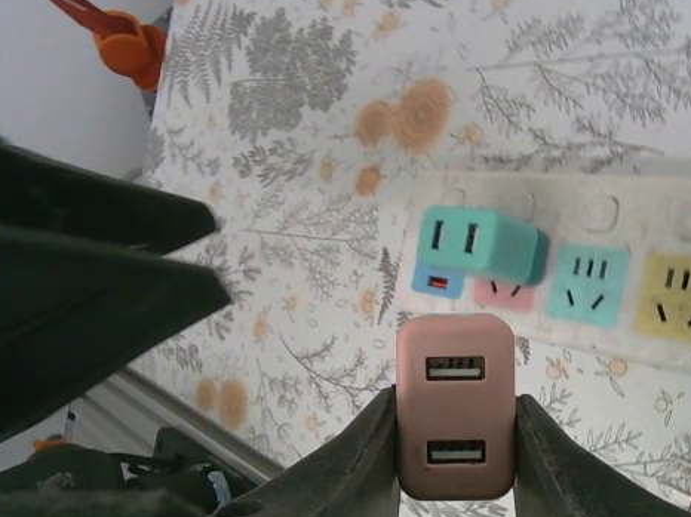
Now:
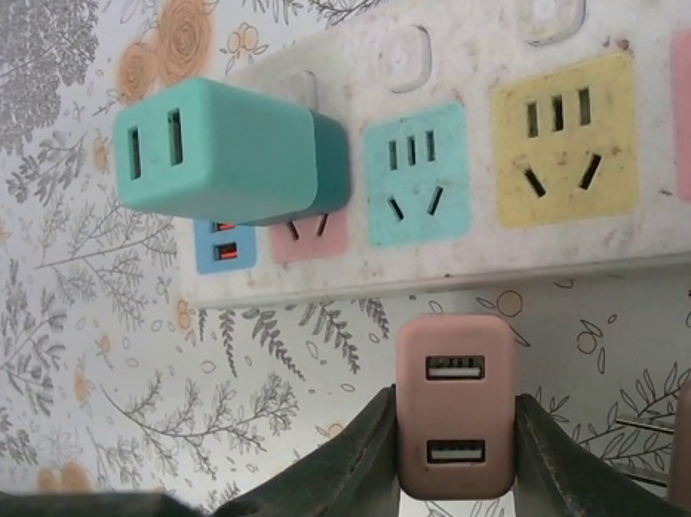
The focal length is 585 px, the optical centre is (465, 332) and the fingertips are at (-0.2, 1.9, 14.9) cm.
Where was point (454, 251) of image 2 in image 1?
[601, 335]
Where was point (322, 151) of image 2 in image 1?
[537, 254]
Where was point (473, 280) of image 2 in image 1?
[606, 353]
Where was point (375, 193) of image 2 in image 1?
[558, 283]
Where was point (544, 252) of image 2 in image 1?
[656, 353]
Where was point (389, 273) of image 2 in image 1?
[555, 334]
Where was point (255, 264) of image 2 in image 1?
[459, 298]
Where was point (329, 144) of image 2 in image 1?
[540, 249]
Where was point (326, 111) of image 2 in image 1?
[539, 225]
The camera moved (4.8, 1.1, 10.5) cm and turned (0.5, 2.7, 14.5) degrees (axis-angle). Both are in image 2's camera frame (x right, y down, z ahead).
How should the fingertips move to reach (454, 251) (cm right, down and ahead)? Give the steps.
In image 1: (601, 335)
Lens distortion: small
With the camera's turn undone = (601, 335) rotated by (-0.5, -2.7, -14.5) degrees = (570, 310)
Shift in x = 570 − 454 = 116 px
Pixels from centre = 570 − 465 = 105 px
Depth = (focal length × move right − pixels from centre × move ahead) ÷ shift = (585 × 4.8 − 105 × 10.5) ÷ 116 = (2808 − 1102.5) ÷ 116 = 1705.5 ÷ 116 = 14.7 cm
Right of the camera = (x − centre x) × depth ÷ focal length = (454 − 465) × 14.7 ÷ 585 = -0.3 cm
Down from the camera = (y − centre y) × depth ÷ focal length = (251 − 332) × 14.7 ÷ 585 = -2.0 cm
Offset = (right, down, depth) − fingertips = (-0.3, -2.0, 14.7) − (-0.2, 1.9, 14.9) = (-0.1, -3.9, -0.2) cm
Would the fingertips close on that exact spot? no
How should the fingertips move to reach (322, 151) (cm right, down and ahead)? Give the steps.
In image 1: (537, 254)
Lens distortion: small
With the camera's turn undone = (537, 254) rotated by (-0.5, -2.7, -14.5) degrees = (488, 247)
Shift in x = 488 − 322 = 166 px
Pixels from centre = 488 − 465 = 23 px
Depth = (focal length × move right − pixels from centre × move ahead) ÷ shift = (585 × 4.8 − 23 × 10.5) ÷ 166 = (2808 − 241.5) ÷ 166 = 2566.5 ÷ 166 = 15.5 cm
Right of the camera = (x − centre x) × depth ÷ focal length = (322 − 465) × 15.5 ÷ 585 = -3.8 cm
Down from the camera = (y − centre y) × depth ÷ focal length = (151 − 332) × 15.5 ÷ 585 = -4.8 cm
Offset = (right, down, depth) − fingertips = (-3.8, -4.8, 15.5) − (-0.2, 1.9, 14.9) = (-3.6, -6.7, 0.6) cm
Would the fingertips close on that exact spot? no
